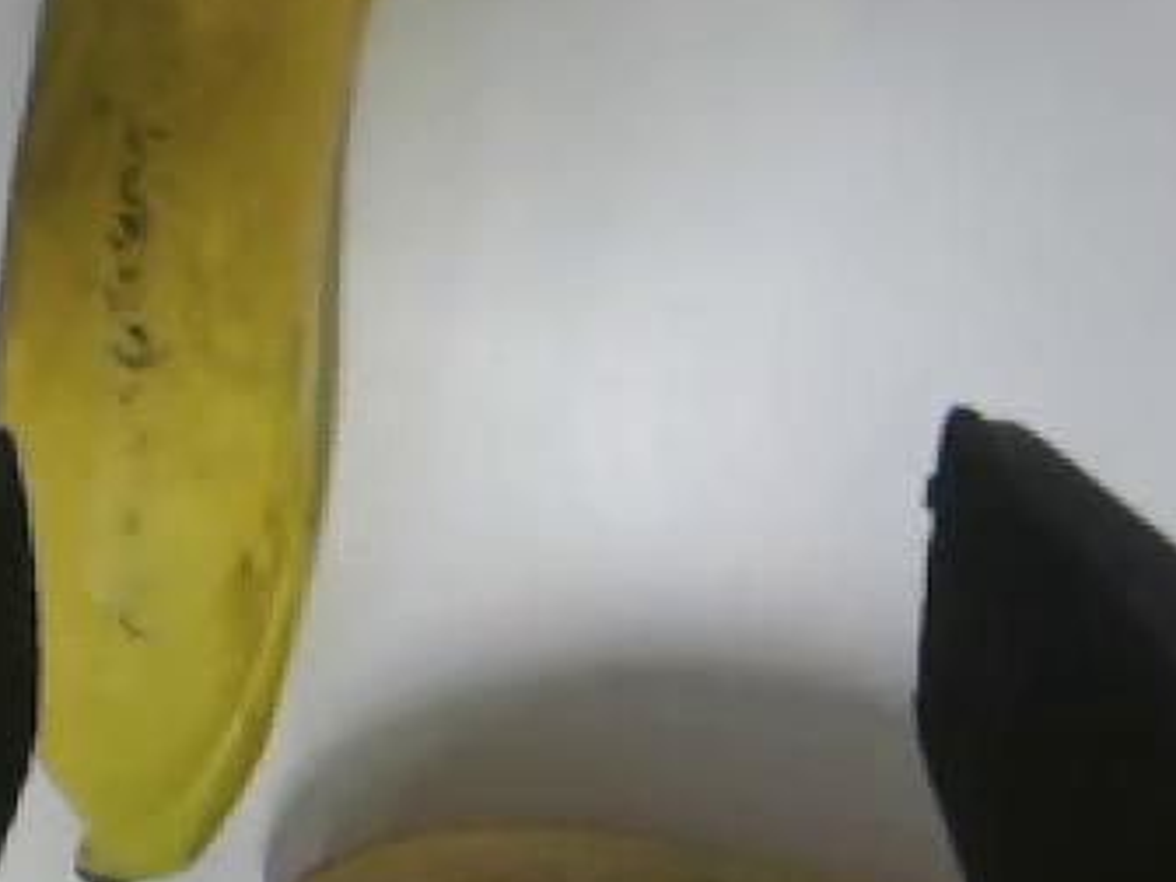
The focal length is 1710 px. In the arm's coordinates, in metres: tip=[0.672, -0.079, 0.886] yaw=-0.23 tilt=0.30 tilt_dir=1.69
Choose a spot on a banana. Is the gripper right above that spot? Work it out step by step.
Banana: pixel (243, 78)
Where the gripper would land: (536, 294)
Offset right in the image ≈ -0.027 m
Offset up in the image ≈ 0.029 m
Image right, in the arm's axes = (cos(yaw), sin(yaw)) = (cos(-0.23), sin(-0.23)) = (0.974, -0.228)
Image up, in the arm's axes = (-sin(yaw), cos(yaw)) = (0.228, 0.974)
Move = offset right * image right + offset up * image up = -0.027 * (0.974, -0.228) + 0.029 * (0.228, 0.974) = (-0.020, 0.034) m
Goal = tip + move = (0.672, -0.079) + (-0.020, 0.034) = (0.652, -0.045) m
Length of the move = sqrt((-0.020)^2 + 0.034^2) = 0.039 m
Lined up (within 0.02 m)? 0.039 >= 0.02, so no
